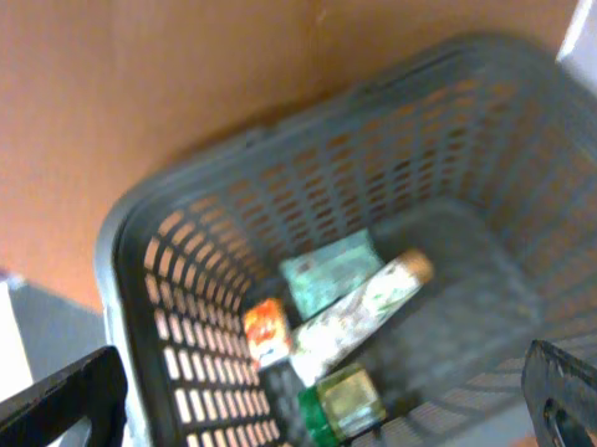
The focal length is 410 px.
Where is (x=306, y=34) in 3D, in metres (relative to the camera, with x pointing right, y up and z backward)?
(0.008, 0.188, -0.400)

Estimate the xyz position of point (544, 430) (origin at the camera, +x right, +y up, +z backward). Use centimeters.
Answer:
(5.2, -4.4, -8.2)

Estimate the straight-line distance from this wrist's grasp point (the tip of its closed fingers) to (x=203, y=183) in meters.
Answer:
0.311

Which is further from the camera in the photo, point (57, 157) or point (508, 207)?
point (508, 207)

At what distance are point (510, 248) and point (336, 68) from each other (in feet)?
1.002

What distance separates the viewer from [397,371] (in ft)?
1.592

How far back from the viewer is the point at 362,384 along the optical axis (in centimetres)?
43.4

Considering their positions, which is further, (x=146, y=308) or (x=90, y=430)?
(x=146, y=308)

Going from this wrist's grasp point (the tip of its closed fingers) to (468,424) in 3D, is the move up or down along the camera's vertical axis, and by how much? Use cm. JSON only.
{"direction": "down", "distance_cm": 10.9}

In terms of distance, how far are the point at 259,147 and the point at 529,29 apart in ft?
1.503

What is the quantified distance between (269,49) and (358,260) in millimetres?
280

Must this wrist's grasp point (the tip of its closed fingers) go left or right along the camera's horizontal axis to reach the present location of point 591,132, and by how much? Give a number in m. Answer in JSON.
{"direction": "right", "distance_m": 0.232}

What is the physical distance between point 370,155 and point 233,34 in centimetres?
18.5

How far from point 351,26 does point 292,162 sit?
0.157 m

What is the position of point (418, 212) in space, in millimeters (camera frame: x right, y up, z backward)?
(171, 15, -565)

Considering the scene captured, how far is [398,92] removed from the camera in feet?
1.272

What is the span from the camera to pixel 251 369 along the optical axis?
0.495m

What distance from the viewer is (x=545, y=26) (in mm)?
569

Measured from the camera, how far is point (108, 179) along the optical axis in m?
0.420

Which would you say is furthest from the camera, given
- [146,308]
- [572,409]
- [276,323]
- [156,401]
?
[276,323]

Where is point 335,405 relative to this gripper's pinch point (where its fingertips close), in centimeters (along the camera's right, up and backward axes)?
(3.4, -16.3, -33.9)

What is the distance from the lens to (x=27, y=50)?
306 millimetres

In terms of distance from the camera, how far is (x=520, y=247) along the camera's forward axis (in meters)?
0.464

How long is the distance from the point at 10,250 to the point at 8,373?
2.933 feet

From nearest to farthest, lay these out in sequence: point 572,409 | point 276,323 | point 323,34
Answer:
point 572,409, point 323,34, point 276,323

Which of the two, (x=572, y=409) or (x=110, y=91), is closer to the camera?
(x=572, y=409)

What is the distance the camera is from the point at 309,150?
1.321ft
